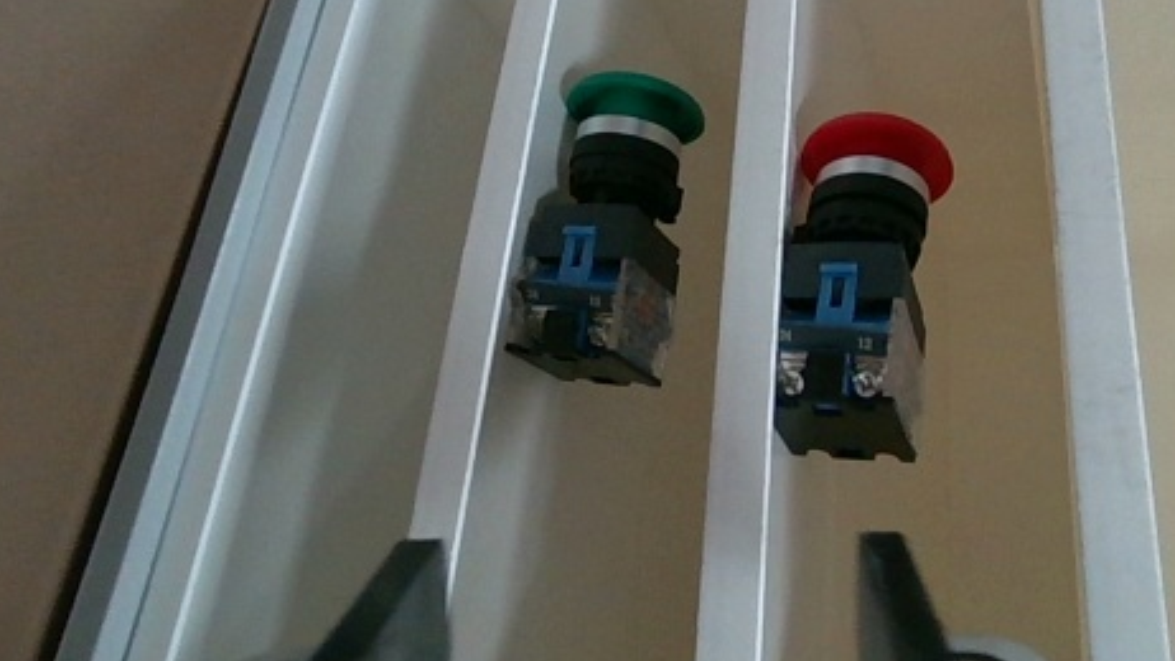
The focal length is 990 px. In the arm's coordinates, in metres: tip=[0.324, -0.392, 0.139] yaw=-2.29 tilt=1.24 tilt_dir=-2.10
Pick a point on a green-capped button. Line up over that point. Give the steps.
Green-capped button: pixel (616, 224)
Spot straight below the gripper: (34, 524)
Error right in the image ≈ 0.061 m
Error up in the image ≈ 0.065 m
Image right, in the arm's axes = (cos(yaw), sin(yaw)) = (cos(-2.29), sin(-2.29)) = (-0.659, -0.752)
Image up, in the arm's axes = (-sin(yaw), cos(yaw)) = (0.752, -0.659)
Move = error right × image right + error up × image up = 0.061 × (-0.659, -0.752) + 0.065 × (0.752, -0.659) = (0.009, -0.089) m
Target = tip + move = (0.324, -0.392) + (0.009, -0.089) = (0.333, -0.481) m
Distance to move = √(0.009² + (-0.089)²) = 0.089 m
Lined up before moving (within 0.02 m)? 0.089 ≥ 0.02, so no
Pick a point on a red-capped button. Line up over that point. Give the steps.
Red-capped button: pixel (863, 260)
Spot straight below the gripper: (34, 524)
Error right in the image ≈ 0.052 m
Error up in the image ≈ 0.054 m
Image right, in the arm's axes = (cos(yaw), sin(yaw)) = (cos(-2.29), sin(-2.29)) = (-0.659, -0.752)
Image up, in the arm's axes = (-sin(yaw), cos(yaw)) = (0.752, -0.659)
Move = error right × image right + error up × image up = 0.052 × (-0.659, -0.752) + 0.054 × (0.752, -0.659) = (0.006, -0.075) m
Target = tip + move = (0.324, -0.392) + (0.006, -0.075) = (0.330, -0.467) m
Distance to move = √(0.006² + (-0.075)²) = 0.075 m
Lined up before moving (within 0.02 m)? 0.075 ≥ 0.02, so no
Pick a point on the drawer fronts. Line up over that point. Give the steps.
Drawer fronts: pixel (776, 224)
Spot straight below the gripper: (34, 524)
Error right in the image ≈ 0.043 m
Error up in the image ≈ 0.062 m
Image right, in the arm's axes = (cos(yaw), sin(yaw)) = (cos(-2.29), sin(-2.29)) = (-0.659, -0.752)
Image up, in the arm's axes = (-sin(yaw), cos(yaw)) = (0.752, -0.659)
Move = error right × image right + error up × image up = 0.043 × (-0.659, -0.752) + 0.062 × (0.752, -0.659) = (0.018, -0.073) m
Target = tip + move = (0.324, -0.392) + (0.018, -0.073) = (0.342, -0.465) m
Distance to move = √(0.018² + (-0.073)²) = 0.075 m
Lined up before moving (within 0.02 m)? 0.075 ≥ 0.02, so no
